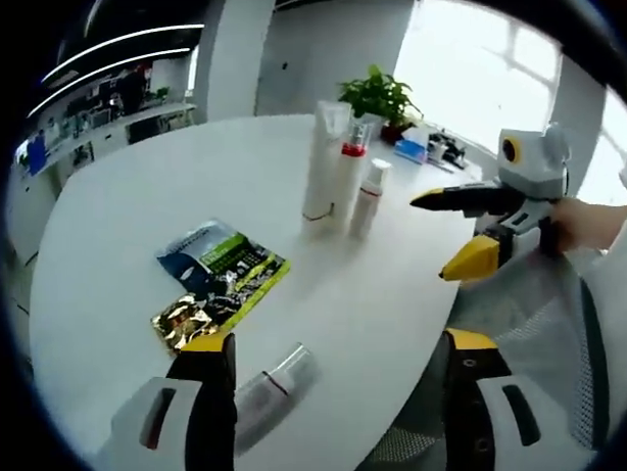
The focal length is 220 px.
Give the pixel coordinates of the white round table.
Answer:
(116, 204)

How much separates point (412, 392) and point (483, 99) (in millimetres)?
2396

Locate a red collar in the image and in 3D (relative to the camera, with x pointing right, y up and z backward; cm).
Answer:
[353,150], at (5.1, 11.2, -26.6)

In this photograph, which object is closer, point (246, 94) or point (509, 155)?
point (509, 155)

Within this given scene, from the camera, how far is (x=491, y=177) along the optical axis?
5.022ft

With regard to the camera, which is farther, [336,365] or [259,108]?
[259,108]

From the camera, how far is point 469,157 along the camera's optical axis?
5.320ft

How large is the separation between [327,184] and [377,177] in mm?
65

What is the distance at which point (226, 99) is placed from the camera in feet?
7.050

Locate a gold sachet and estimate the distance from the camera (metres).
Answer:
(185, 319), 0.185 metres

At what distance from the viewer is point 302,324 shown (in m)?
0.207

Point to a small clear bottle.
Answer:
[272,383]

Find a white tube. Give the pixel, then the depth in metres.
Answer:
[321, 163], 0.243 metres

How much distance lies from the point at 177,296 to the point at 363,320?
21.1cm

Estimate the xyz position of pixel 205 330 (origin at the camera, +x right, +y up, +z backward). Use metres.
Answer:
(-0.110, -0.093, -0.182)

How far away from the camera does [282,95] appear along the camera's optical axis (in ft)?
8.879

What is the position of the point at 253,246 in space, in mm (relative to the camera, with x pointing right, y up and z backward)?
(-80, -15, -281)

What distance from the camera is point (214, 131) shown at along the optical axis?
0.759 meters

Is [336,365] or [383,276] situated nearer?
[336,365]

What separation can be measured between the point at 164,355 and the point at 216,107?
9.196 feet

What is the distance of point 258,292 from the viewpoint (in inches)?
8.99

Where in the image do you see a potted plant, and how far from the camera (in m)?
[381,92], 0.803 m

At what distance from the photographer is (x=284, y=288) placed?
0.785ft
